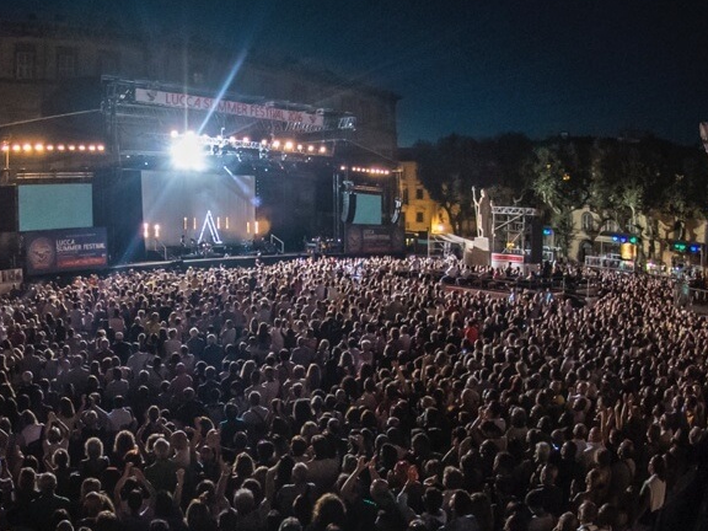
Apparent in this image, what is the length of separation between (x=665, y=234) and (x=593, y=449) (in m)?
43.2

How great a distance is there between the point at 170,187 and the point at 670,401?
25.3 metres

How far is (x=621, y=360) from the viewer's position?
10552mm

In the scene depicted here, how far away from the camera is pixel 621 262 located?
35399mm

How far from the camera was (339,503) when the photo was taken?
4.96 meters

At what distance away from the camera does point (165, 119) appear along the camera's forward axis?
2305 centimetres

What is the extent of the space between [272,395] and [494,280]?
50.7ft

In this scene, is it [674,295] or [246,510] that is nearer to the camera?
[246,510]

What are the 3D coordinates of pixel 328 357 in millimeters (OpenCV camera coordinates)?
(-423, 1421, 10532)

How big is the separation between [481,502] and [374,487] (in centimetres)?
78

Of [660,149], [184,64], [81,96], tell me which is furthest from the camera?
[660,149]

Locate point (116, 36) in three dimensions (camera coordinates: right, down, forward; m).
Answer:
(-12.03, -11.64, 32.80)

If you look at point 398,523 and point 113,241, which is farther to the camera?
point 113,241

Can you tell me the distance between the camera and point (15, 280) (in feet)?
65.1

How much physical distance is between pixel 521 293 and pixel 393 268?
5190 millimetres

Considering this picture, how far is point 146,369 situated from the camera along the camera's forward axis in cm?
849

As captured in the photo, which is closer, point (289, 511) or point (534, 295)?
point (289, 511)

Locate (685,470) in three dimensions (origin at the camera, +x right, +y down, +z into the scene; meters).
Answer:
(3.39, 2.15, 7.75)

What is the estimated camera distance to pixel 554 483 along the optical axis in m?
6.36

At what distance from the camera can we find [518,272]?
77.4 feet

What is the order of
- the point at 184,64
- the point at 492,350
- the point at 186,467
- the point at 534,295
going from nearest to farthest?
the point at 186,467, the point at 492,350, the point at 534,295, the point at 184,64

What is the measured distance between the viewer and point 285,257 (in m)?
28.7

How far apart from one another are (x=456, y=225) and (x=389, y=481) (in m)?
47.4
